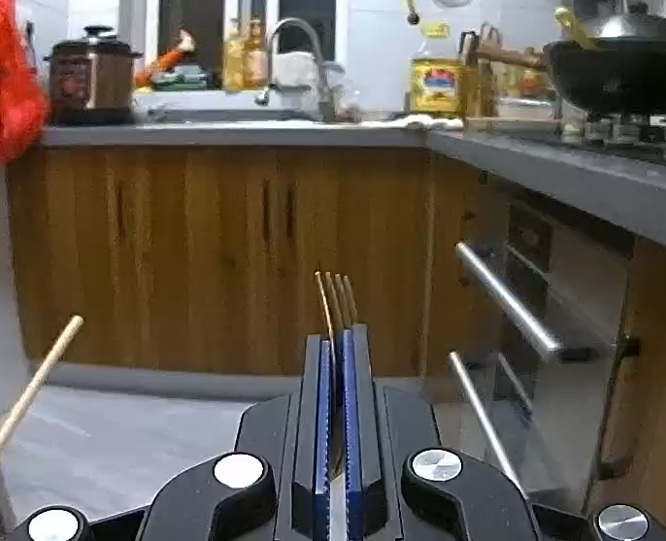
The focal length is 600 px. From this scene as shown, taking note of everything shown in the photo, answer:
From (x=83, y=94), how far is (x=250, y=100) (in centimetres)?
59.9

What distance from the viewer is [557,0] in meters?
1.673

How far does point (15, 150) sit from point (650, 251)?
55.91 inches

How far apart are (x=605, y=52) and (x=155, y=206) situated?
3.804 ft

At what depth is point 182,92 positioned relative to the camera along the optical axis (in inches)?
79.28

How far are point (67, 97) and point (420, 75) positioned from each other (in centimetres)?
105.8

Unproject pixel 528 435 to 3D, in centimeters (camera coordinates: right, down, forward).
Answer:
(26.0, 22.7, 75.7)

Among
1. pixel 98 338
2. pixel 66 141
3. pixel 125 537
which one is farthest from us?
pixel 98 338

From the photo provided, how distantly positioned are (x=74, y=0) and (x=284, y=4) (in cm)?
77.4

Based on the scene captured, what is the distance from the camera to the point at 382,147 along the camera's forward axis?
1.505 m

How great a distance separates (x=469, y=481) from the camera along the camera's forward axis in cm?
8.0

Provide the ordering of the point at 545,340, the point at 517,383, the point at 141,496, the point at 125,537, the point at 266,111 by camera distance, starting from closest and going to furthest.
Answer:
1. the point at 125,537
2. the point at 545,340
3. the point at 517,383
4. the point at 141,496
5. the point at 266,111

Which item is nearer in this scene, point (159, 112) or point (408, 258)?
point (408, 258)

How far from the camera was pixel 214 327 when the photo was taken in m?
1.633

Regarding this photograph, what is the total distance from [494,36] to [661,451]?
1.583 meters

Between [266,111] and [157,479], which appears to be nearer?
[157,479]

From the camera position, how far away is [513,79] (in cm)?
164.3

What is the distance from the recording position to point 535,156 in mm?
670

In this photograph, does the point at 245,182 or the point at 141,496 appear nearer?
the point at 141,496

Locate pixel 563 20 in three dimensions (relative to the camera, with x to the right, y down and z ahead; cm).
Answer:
(34.8, -36.7, 79.4)

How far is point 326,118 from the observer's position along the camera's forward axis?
1.867m

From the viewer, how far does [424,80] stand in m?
1.735

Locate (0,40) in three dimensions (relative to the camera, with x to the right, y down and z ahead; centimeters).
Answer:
(-80.8, -53.2, 120.3)
